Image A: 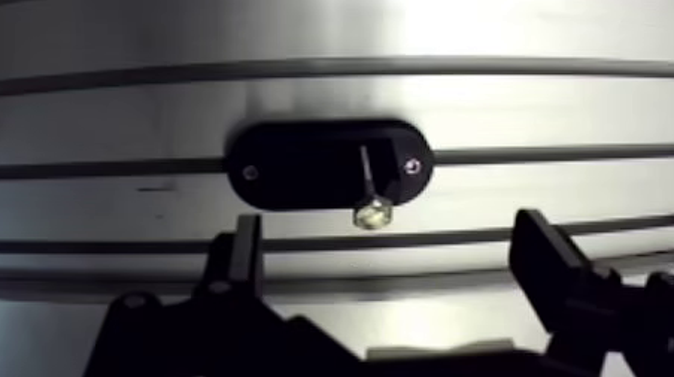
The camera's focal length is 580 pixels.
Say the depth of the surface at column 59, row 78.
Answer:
Roughly 27.2 cm.
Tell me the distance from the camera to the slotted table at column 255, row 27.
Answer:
Roughly 26.3 cm.
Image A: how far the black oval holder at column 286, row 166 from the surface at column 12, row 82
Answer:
Roughly 15.7 cm.
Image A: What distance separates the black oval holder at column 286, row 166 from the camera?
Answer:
Roughly 28.1 cm.
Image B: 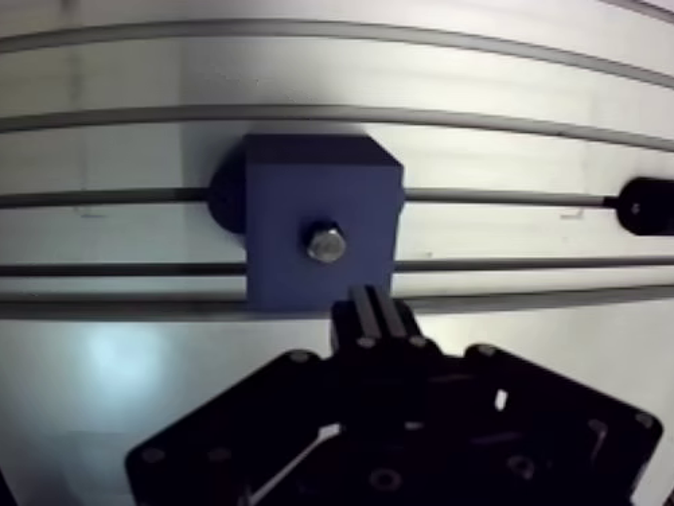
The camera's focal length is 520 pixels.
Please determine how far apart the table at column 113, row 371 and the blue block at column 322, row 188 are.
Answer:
Roughly 20.6 cm.
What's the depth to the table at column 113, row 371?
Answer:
Roughly 32.9 cm.
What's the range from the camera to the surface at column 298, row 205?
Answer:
Roughly 24.1 cm.
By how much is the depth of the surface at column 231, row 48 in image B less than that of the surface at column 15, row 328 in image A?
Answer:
4.9 cm.
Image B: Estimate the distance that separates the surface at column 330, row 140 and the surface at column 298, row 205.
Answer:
Roughly 5.9 cm.
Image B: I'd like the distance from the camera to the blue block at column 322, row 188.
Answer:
Roughly 24.0 cm.
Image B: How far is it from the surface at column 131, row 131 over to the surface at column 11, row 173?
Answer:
Roughly 8.5 cm.
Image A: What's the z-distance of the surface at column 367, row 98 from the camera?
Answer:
Roughly 28.3 cm.
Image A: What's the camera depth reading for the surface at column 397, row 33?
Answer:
Roughly 26.9 cm.
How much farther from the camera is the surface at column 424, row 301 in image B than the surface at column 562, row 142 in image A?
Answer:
5.8 cm.
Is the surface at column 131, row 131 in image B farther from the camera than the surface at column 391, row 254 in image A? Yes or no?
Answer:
No.
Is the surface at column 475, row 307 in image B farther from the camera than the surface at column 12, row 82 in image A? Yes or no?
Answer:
Yes.
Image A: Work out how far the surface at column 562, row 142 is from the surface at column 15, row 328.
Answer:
Roughly 35.2 cm.
